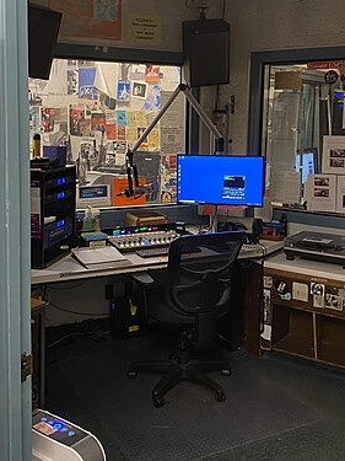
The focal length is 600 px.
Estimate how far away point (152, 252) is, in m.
3.611
